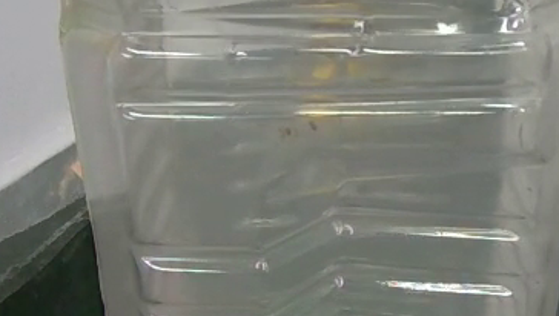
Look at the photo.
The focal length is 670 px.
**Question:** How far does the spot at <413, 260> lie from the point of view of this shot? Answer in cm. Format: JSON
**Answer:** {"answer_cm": 9.6}

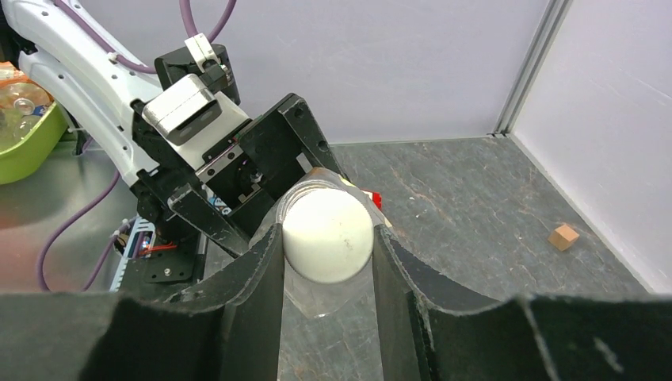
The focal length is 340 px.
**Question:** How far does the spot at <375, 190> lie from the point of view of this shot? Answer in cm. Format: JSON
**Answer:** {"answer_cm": 68.4}

